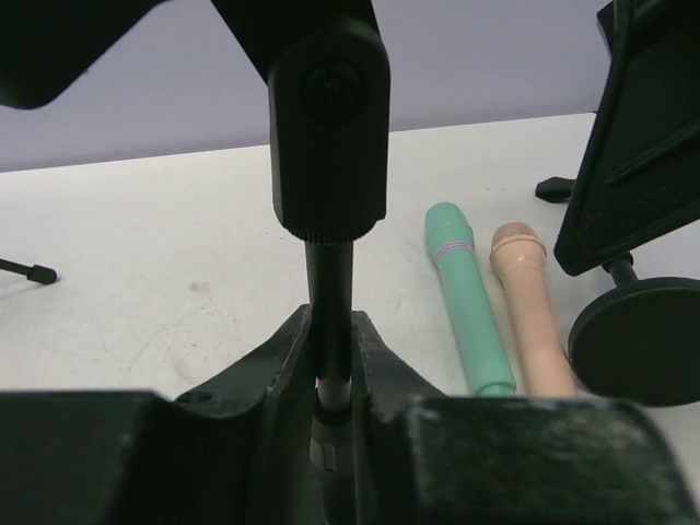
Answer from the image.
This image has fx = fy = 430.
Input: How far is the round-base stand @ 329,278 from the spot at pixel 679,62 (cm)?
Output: 13.0 cm
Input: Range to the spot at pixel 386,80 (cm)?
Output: 8.2 cm
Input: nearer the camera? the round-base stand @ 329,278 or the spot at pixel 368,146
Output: The spot at pixel 368,146
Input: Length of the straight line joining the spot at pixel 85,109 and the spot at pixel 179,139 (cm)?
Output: 11.1 cm
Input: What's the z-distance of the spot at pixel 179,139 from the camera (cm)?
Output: 57.4 cm
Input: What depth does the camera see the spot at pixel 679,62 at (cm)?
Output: 13.3 cm
